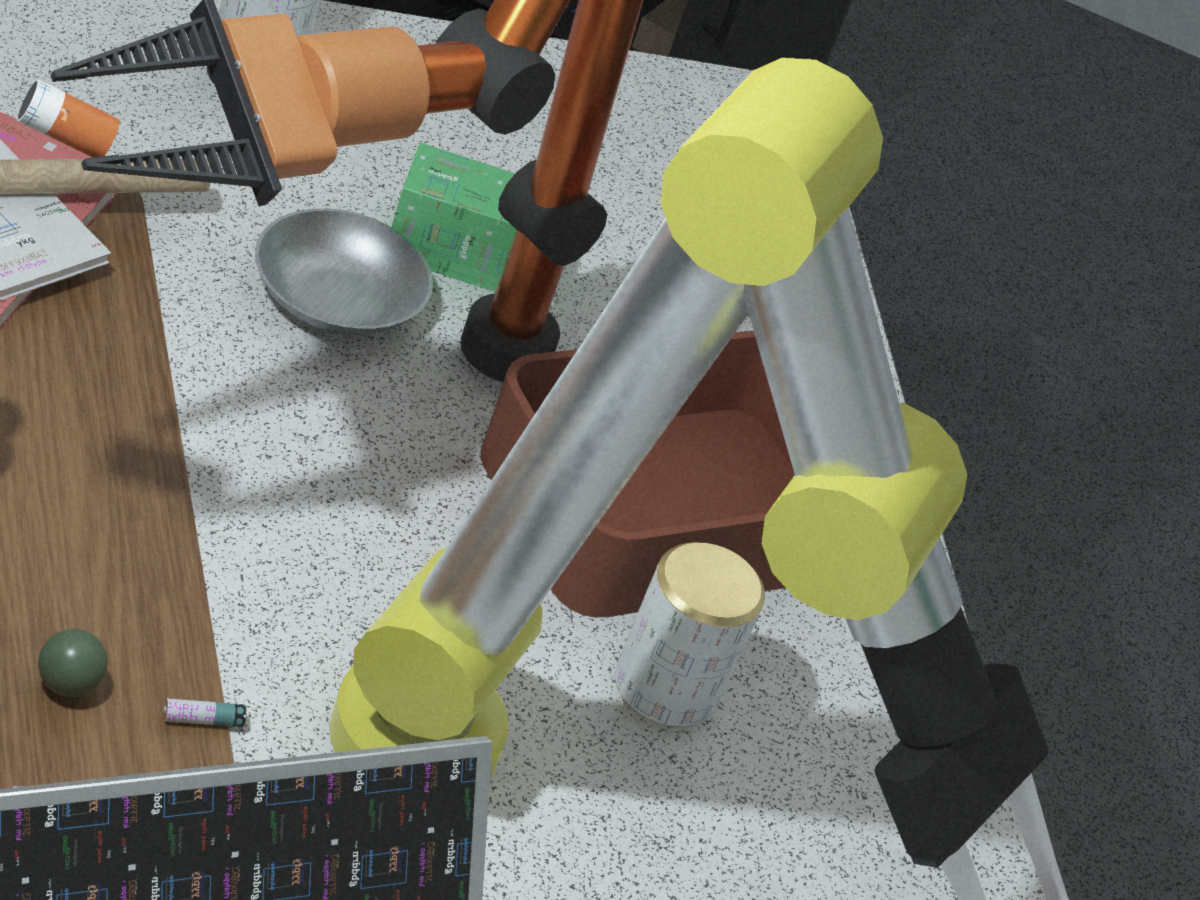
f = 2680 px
the ball near (x=73, y=662) or the bowl near (x=343, y=271) farther away:
The bowl.
range to the battery near (x=68, y=119):
5 feet.
3D dist the battery near (x=68, y=119) to the bowl near (x=343, y=271):
2 feet.
lens-to-can near (x=689, y=634) distance:
6 feet.
point (x=297, y=625) observed depth:
6 feet.
which farther point (x=53, y=865) vs point (x=919, y=298):
Point (x=919, y=298).
distance from camera to point (x=14, y=204):
6 feet.
